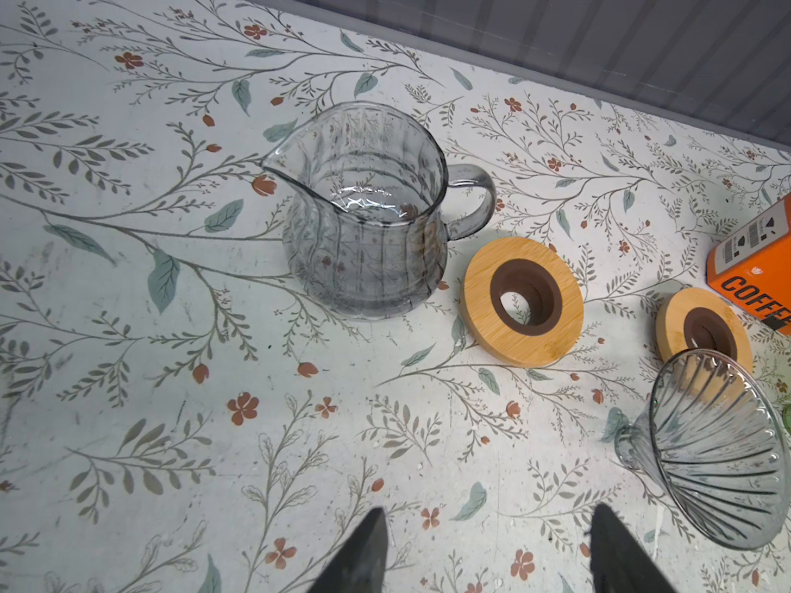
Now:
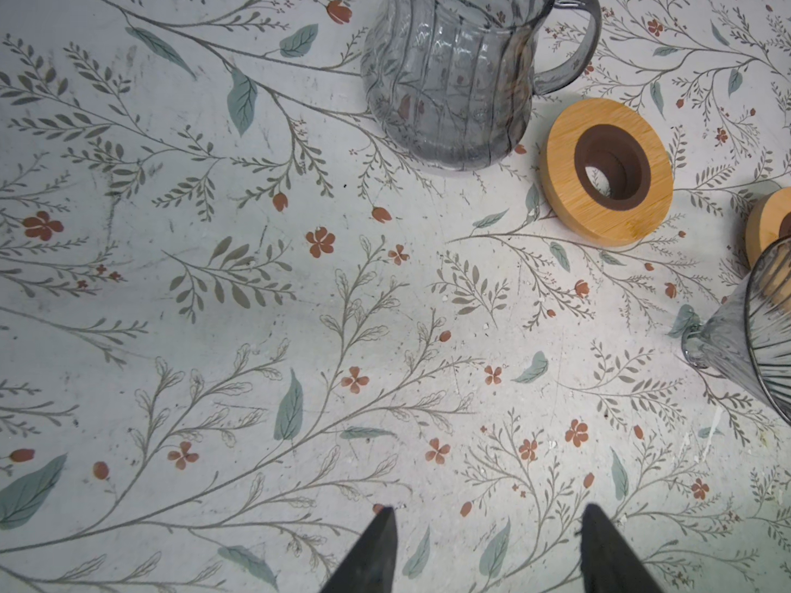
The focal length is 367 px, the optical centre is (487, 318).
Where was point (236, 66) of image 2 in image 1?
[158, 247]
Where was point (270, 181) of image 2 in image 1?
[190, 354]
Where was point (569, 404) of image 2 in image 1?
[511, 534]
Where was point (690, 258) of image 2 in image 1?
[611, 362]
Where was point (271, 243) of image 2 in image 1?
[190, 418]
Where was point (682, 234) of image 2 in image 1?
[601, 340]
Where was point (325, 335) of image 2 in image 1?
[247, 509]
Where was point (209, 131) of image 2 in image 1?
[127, 313]
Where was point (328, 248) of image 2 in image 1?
[251, 414]
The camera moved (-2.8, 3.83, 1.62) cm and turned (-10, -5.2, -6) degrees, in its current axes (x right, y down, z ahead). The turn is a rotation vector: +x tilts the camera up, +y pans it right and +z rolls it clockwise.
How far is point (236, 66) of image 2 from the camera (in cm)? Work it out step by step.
In image 1: (158, 247)
Lens distortion: small, but non-square pixels can throw off triangulation
Estimated depth ~ 22.1 cm
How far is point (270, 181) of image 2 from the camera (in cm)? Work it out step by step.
In image 1: (190, 354)
Lens distortion: small, but non-square pixels can throw off triangulation
Estimated depth ~ 21.6 cm
